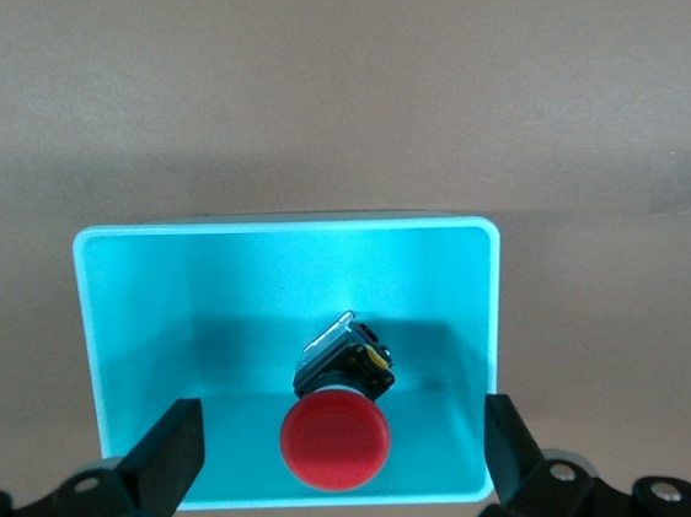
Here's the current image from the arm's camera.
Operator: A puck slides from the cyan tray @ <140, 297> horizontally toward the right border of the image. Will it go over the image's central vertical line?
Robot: yes
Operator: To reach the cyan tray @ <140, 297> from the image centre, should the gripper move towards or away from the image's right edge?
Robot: away from
